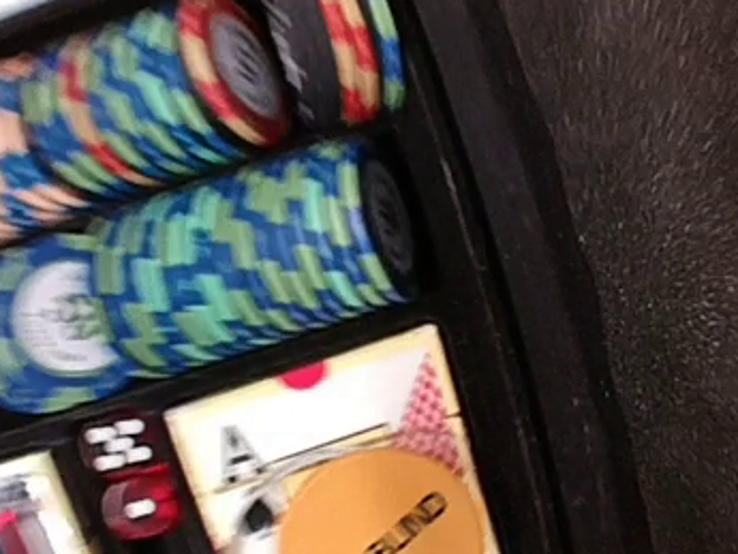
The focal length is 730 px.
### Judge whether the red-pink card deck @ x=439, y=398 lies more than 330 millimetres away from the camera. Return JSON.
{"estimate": false}

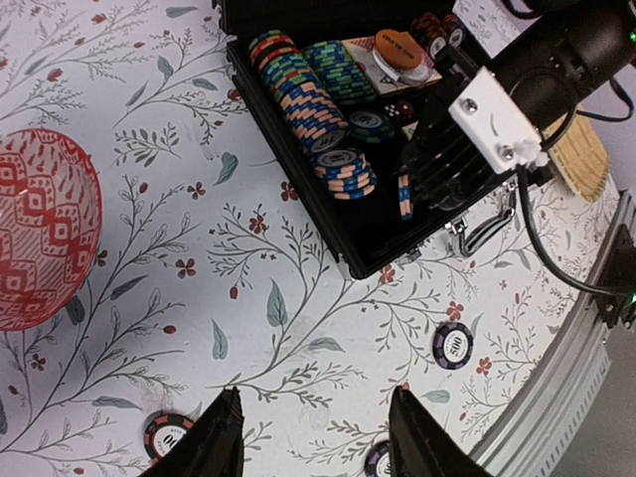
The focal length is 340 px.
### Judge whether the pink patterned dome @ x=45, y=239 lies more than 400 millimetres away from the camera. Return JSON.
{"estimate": false}

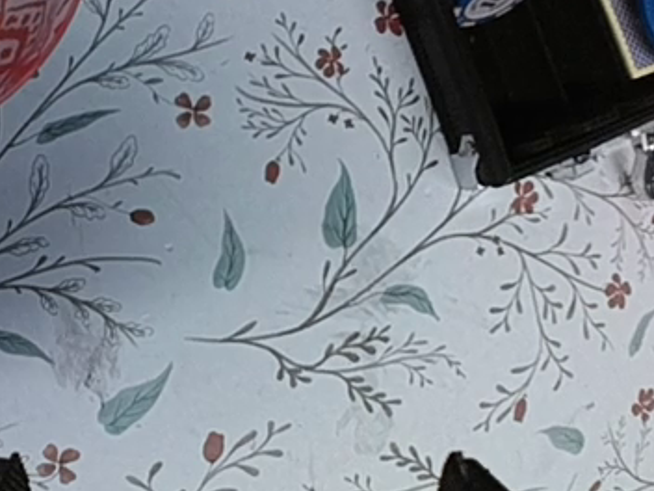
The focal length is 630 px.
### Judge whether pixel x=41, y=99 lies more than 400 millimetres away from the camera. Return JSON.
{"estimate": false}

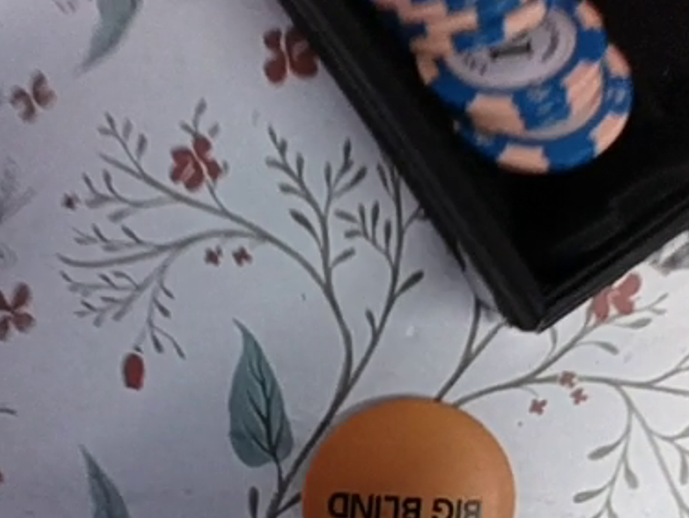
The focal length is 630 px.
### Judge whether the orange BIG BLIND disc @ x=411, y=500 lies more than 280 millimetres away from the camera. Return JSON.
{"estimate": false}

